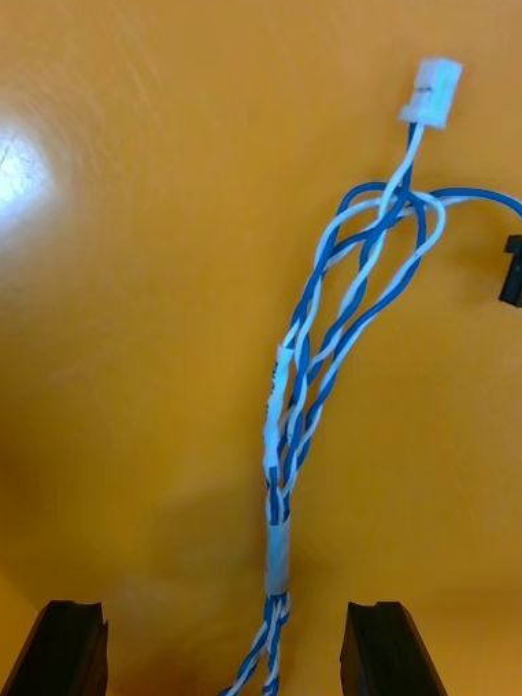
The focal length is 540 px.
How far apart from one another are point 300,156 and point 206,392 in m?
0.04

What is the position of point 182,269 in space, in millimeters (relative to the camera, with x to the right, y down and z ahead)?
(-13, -13, 92)

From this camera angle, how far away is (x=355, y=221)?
86mm

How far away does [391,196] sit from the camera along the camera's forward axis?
0.08 m

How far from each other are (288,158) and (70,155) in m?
0.04

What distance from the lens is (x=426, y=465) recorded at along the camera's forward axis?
106 millimetres

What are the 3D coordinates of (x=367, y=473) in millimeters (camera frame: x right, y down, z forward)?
(21, 25, 107)

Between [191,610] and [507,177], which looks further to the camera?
[191,610]

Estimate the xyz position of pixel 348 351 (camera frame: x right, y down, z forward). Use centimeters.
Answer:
(1.5, 0.1, 9.7)

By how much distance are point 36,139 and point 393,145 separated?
0.183 ft

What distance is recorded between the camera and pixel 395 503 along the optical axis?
0.361 ft

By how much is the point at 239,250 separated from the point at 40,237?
3.4cm

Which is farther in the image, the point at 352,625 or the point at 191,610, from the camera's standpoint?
the point at 191,610

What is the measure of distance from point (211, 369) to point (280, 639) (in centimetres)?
6.9

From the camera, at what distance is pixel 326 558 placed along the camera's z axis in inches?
4.61

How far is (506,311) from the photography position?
0.304ft

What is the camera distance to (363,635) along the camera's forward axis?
0.312 feet

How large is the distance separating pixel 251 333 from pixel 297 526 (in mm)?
45

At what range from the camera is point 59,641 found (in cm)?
9.0

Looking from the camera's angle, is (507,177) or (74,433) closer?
(507,177)

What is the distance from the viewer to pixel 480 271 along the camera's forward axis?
0.295 feet
